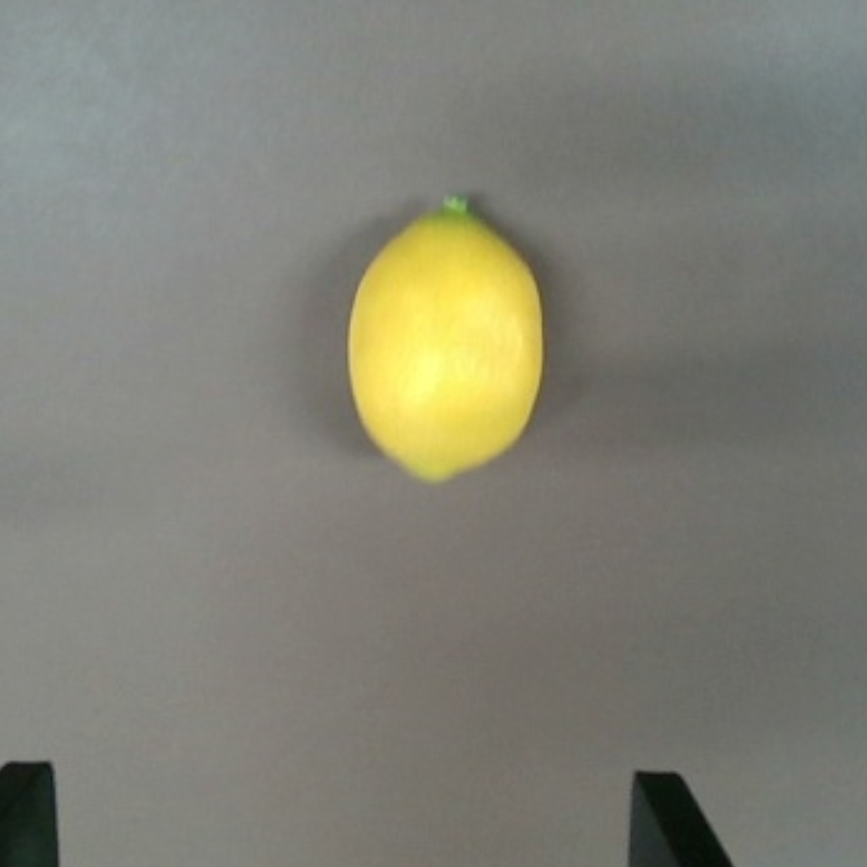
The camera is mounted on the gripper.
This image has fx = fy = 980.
Horizontal and vertical move so the jaws point at the lemon? In m, please.
Right: 0.022 meters, up: 0.088 meters.
tcp to the lemon along the approach axis, how far
In m, please.
Around 0.146 meters.
